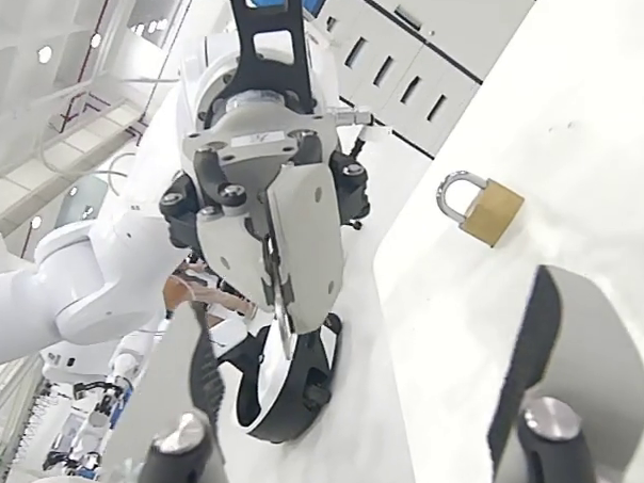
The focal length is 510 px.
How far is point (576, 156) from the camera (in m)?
0.349
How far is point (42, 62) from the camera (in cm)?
542.7
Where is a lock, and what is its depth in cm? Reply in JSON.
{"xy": [481, 207], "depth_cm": 39.4}
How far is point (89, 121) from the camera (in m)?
6.244
